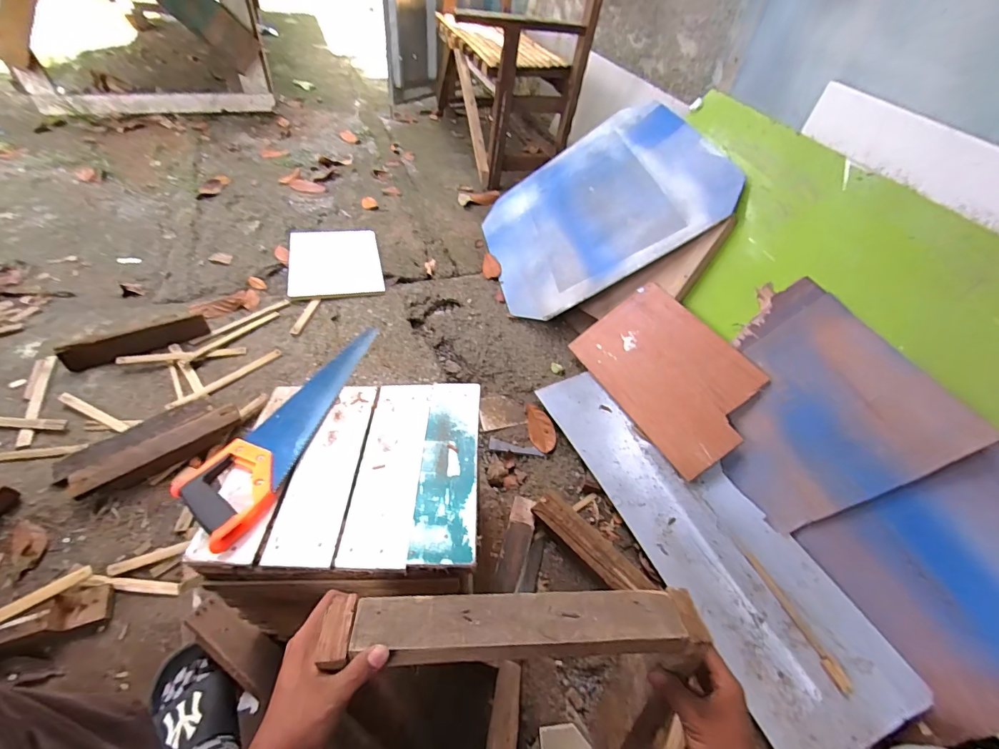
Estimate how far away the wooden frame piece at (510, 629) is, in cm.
42.2
